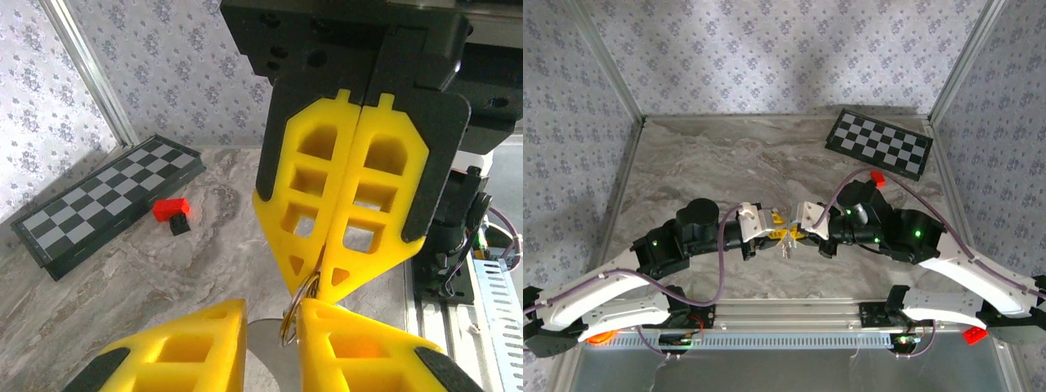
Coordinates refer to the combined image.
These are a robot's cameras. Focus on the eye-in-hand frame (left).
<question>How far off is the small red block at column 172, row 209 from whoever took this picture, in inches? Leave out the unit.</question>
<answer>23.3</answer>
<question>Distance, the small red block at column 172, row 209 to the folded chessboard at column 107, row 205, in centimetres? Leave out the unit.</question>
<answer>13.4</answer>
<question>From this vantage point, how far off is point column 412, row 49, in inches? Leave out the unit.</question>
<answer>3.2</answer>
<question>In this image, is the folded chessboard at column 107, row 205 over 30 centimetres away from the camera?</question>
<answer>Yes.</answer>
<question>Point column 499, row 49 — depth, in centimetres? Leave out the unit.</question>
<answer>9.5</answer>
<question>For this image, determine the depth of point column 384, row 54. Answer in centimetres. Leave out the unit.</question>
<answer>8.3</answer>
